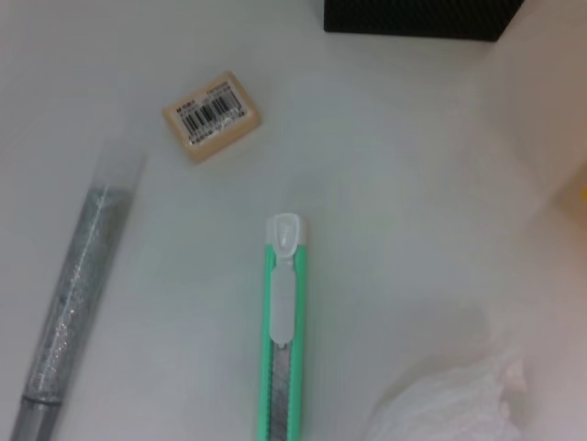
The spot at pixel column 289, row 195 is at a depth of 0.216 metres.
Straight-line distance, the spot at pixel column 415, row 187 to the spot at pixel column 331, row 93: 0.050 metres.
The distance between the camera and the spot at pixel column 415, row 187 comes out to 0.216 metres.
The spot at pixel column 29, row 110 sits 0.223 metres from the camera.
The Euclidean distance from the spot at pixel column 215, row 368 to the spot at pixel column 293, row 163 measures 0.083 metres.
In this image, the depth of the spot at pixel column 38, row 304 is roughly 0.209 metres.
